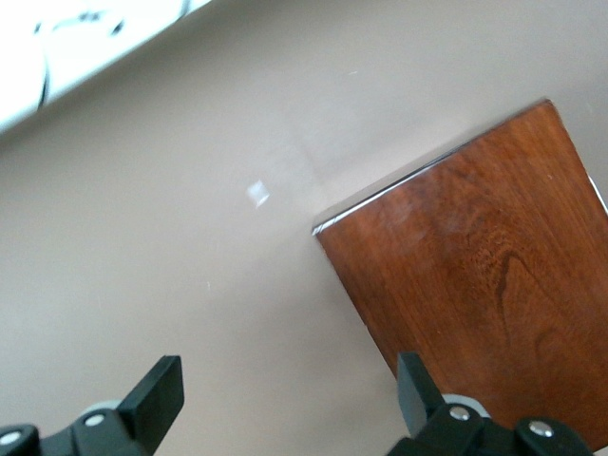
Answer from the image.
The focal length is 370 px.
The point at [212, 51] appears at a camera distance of 55.4 centimeters.
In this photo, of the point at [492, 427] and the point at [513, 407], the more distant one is the point at [513, 407].
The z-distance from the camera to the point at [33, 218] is 59.1 centimeters.
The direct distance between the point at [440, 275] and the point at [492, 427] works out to 26.6 centimeters.
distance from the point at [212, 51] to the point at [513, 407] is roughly 60.3 centimeters
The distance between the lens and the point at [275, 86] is 55.6 centimeters.
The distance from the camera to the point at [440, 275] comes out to 36.4 centimeters.
